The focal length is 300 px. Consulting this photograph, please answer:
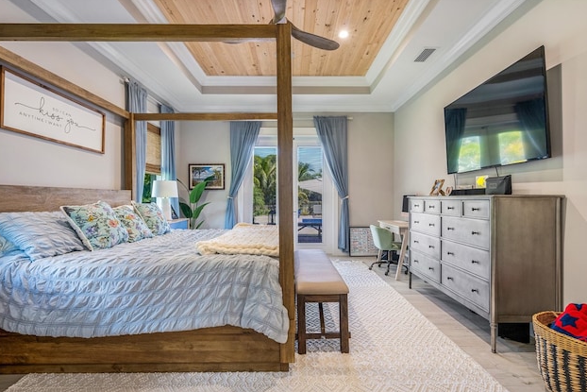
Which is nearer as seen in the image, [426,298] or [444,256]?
[444,256]

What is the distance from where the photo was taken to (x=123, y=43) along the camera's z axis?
309 cm

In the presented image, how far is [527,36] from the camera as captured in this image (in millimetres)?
2395

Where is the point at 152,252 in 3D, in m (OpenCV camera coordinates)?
(-1.03, 0.41, 2.16)

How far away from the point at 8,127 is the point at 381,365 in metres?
3.10

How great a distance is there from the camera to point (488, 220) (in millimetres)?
2128

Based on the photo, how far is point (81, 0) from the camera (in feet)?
7.98

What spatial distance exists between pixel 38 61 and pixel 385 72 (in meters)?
3.76

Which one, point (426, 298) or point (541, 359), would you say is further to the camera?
point (426, 298)

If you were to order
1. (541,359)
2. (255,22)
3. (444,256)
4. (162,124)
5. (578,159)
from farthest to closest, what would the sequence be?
(162,124)
(255,22)
(444,256)
(578,159)
(541,359)

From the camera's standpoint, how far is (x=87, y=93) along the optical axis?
2.84m

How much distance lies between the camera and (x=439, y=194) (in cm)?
357

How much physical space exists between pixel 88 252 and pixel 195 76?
3.20 m

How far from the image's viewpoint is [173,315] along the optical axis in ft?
5.86

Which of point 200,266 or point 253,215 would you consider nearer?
point 200,266

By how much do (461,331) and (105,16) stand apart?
414cm

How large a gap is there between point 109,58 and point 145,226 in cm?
185

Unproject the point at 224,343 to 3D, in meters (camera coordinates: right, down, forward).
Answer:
(-0.43, 0.92, 1.86)

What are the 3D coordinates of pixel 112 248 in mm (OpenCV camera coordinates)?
(-1395, 408, 2294)

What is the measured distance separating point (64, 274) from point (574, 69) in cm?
351

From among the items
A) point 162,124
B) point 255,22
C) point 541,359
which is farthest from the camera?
point 162,124

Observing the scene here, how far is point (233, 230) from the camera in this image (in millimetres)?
3095

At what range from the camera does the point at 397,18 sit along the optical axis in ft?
10.2
